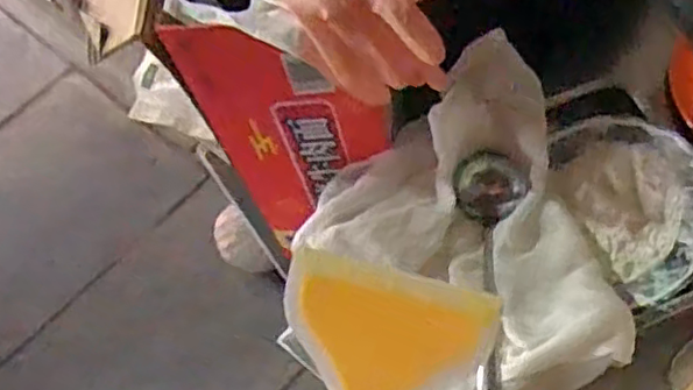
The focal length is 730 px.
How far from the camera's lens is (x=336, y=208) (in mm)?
695

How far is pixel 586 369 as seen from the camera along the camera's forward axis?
0.588 metres

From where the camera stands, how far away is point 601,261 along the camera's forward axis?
0.661m

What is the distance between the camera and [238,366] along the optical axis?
4.849 ft

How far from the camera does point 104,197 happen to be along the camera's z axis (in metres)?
1.841

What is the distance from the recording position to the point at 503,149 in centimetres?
68.9

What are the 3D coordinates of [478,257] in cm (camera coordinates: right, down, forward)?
(12.7, 6.1, 68.4)

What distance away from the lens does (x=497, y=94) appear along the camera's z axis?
688 mm

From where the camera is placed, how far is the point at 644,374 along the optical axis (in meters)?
0.650

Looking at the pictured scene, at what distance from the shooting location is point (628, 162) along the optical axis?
692mm

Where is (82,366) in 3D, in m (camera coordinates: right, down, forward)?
(-0.537, 0.369, 1.622)

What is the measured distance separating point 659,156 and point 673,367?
0.679ft

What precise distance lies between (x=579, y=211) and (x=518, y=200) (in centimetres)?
6.1

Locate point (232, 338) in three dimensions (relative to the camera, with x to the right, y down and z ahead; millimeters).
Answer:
(-218, 294, 1504)

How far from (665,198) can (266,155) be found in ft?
1.267
